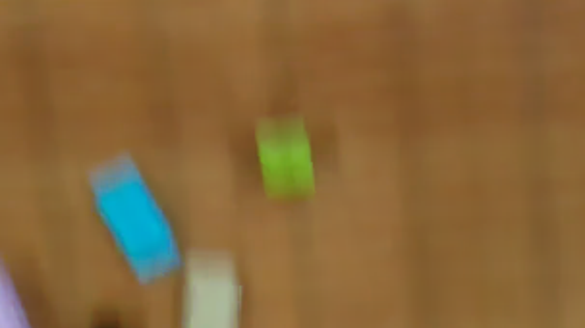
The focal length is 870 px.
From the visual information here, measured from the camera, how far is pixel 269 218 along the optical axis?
11.44 inches

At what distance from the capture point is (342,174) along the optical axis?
29.0 centimetres

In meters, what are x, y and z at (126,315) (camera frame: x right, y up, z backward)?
(-0.056, -0.051, -0.291)

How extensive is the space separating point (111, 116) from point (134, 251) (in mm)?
45

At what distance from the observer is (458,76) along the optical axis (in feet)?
0.950

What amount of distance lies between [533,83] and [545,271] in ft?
0.205

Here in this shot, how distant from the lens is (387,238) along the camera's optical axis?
11.49 inches

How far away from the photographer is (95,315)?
0.290m

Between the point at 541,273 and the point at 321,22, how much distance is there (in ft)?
0.365

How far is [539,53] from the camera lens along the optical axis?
290 millimetres

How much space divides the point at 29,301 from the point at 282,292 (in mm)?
85

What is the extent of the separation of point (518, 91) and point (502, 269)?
5.9 centimetres

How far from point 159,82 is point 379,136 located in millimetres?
74

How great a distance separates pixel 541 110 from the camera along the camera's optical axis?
0.291 m

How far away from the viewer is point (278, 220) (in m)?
0.291

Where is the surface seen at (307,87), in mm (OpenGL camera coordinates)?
(5, 25, -289)

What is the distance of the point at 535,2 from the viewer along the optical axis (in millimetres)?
289

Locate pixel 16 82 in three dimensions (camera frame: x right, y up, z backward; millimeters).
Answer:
(-90, 26, -286)
